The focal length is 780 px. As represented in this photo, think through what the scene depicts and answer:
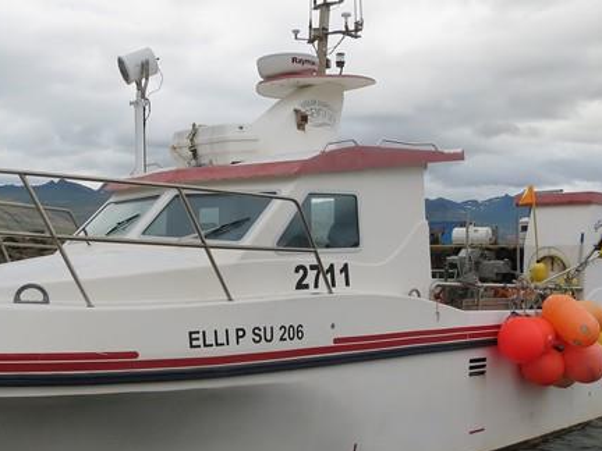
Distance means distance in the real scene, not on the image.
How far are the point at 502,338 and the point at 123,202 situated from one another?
149 inches

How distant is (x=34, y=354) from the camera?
452 centimetres

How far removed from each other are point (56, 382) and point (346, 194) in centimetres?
325

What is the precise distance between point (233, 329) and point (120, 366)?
2.91 feet

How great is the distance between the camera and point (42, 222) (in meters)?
5.03

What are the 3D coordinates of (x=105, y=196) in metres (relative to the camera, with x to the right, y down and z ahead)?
(-1.98, -0.29, 7.81)

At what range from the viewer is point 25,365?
4.48 meters

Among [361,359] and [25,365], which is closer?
[25,365]

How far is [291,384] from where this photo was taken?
18.4ft

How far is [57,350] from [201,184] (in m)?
2.73

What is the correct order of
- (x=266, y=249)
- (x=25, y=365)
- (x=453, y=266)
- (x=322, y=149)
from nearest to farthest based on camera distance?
(x=25, y=365)
(x=266, y=249)
(x=322, y=149)
(x=453, y=266)

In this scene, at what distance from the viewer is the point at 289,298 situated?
5.72 m

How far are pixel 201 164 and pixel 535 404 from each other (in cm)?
423

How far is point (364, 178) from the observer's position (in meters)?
7.07

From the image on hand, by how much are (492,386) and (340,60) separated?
3.80 meters

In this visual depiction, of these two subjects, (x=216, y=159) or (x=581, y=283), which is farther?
(x=581, y=283)

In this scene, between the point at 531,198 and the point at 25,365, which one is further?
the point at 531,198

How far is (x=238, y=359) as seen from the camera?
528 cm

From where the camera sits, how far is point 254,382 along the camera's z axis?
537 centimetres

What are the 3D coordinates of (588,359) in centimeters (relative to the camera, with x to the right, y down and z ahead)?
(267, 126, 750)

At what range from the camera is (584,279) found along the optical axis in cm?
1005

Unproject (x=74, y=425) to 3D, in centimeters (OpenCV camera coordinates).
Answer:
(-144, 127, 481)

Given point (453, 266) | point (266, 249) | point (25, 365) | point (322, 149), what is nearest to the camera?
point (25, 365)
